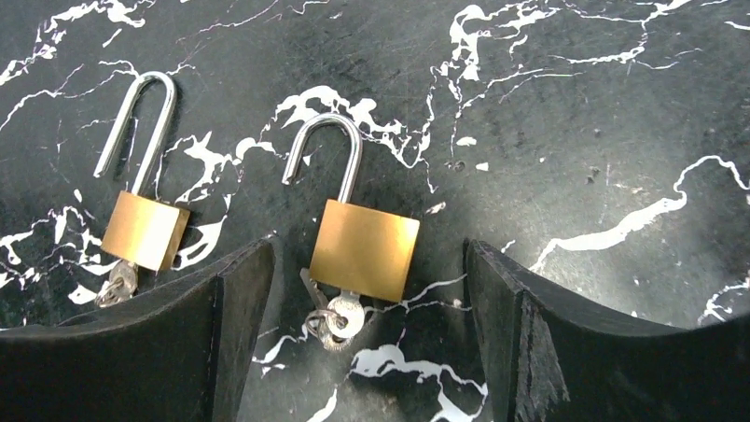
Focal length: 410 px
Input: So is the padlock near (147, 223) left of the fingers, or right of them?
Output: left
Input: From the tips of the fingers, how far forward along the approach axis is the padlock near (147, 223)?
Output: 0.016 m
